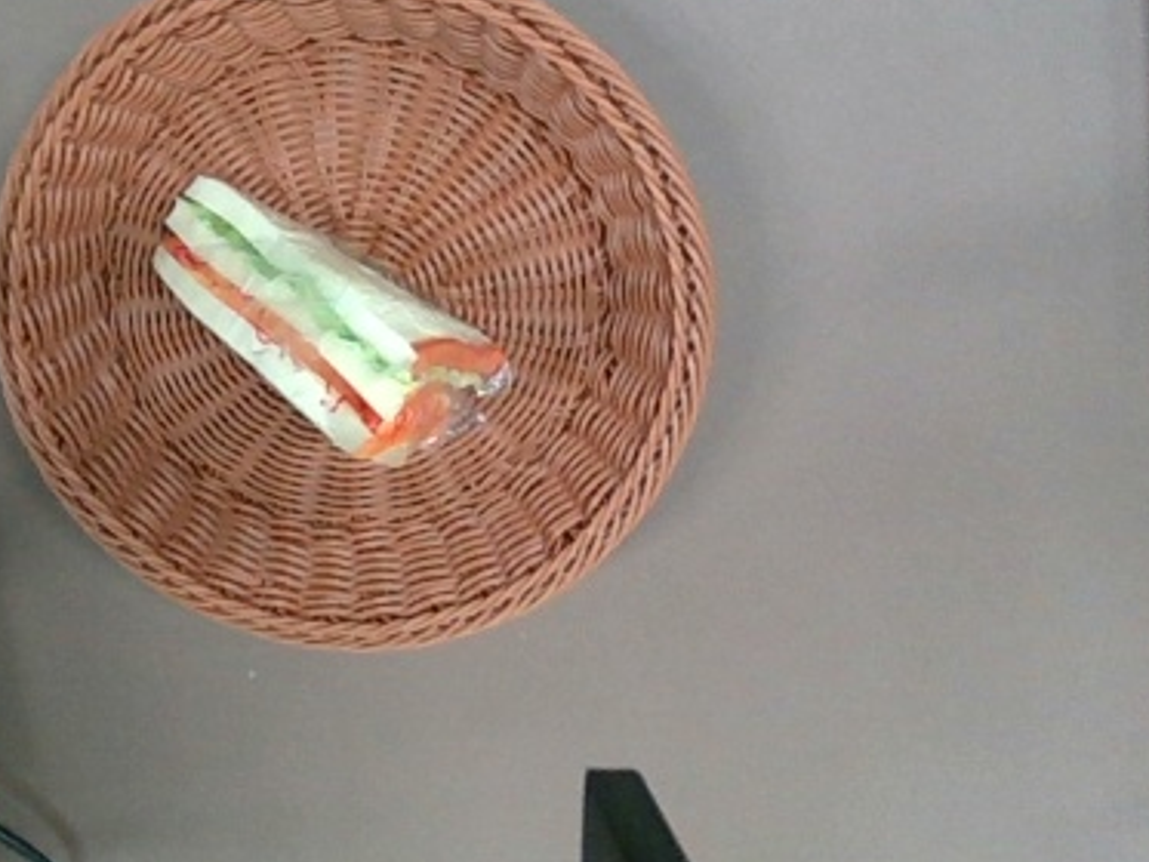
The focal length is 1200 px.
Input: Scanned at equal distance, which of the sandwich or the basket at 124,454 would fill more pixels of a time-of-flight sensor's image?
Output: the basket
Input: With a single light equally far from each, which of the sandwich or the basket at 124,454 would shade a bigger patch of the surface behind it?
Output: the basket
